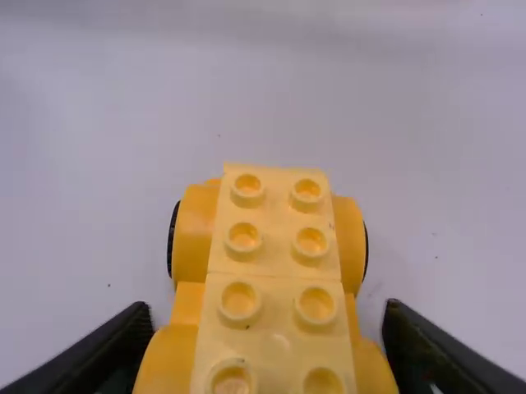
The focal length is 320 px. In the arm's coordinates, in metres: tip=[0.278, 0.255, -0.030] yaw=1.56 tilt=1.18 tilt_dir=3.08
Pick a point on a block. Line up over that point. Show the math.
Block: at (273, 336)
Where the gripper would land: (266, 318)
Error right in the picture ≈ -0.002 m
Error up in the picture ≈ -0.015 m
Picture right, in the arm's axes = (cos(yaw), sin(yaw)) = (cos(1.56), sin(1.56)) = (0.011, 1.000)
Picture up, in the arm's axes = (-sin(yaw), cos(yaw)) = (-1.000, 0.011)
Move = error right × picture right + error up × picture up = -0.002 × (0.011, 1.000) + (-0.015) × (-1.000, 0.011) = (0.015, -0.002) m
New position = tip + move = (0.278, 0.255) + (0.015, -0.002) = (0.293, 0.253) m
Length of the move = √(0.015² + (-0.002)²) = 0.015 m
Lined up before moving (within 0.02 m)? 0.015 < 0.02, so yes
